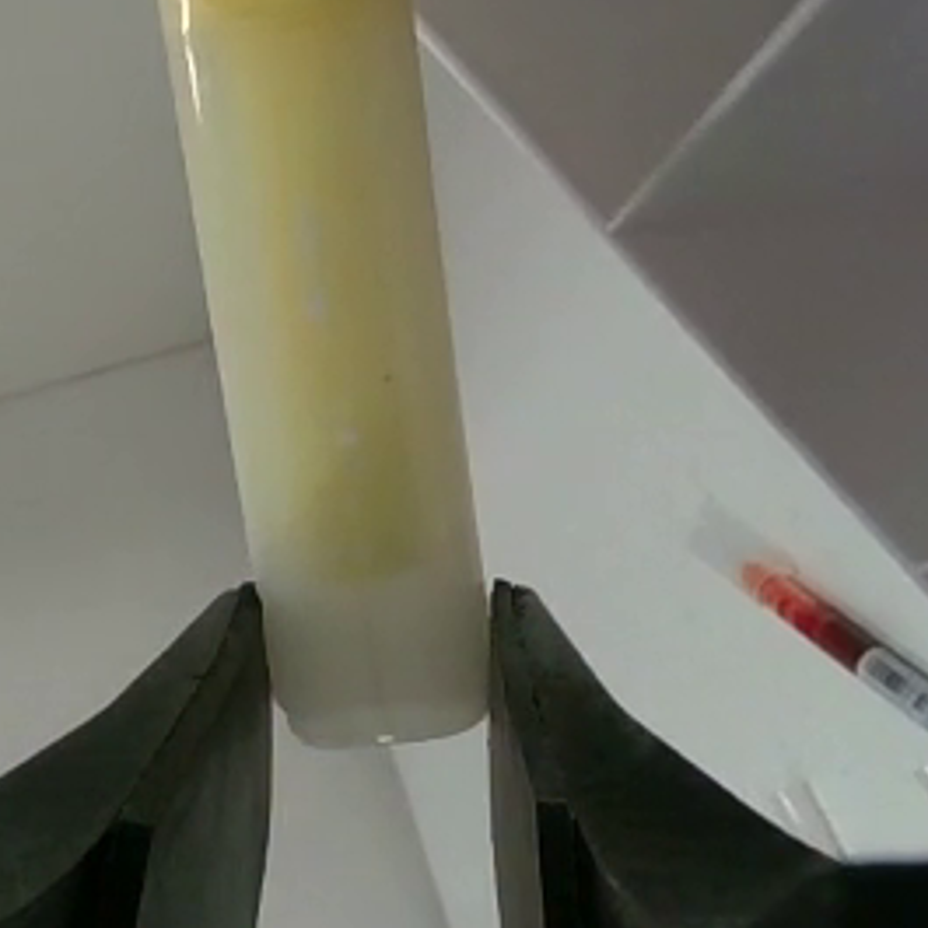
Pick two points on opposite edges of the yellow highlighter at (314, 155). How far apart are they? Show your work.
Physical size ≈ 2.2 cm
Opposite edges: (190, 173), (426, 139)
Size in the image = √((426 − 190)² + (173 − 139)²) = 238 px
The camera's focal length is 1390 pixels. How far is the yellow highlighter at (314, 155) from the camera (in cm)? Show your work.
Depth = focal length × physical size / size in the image = 1390 × 2.2 / 238 = 12.8 cm
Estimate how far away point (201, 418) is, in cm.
106.8
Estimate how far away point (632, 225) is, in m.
0.168
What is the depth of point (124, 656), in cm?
101.4
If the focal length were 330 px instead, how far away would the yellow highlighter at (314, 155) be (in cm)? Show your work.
Depth = focal length × physical size / size in the image = 330 × 2.2 / 238 = 3.1 cm
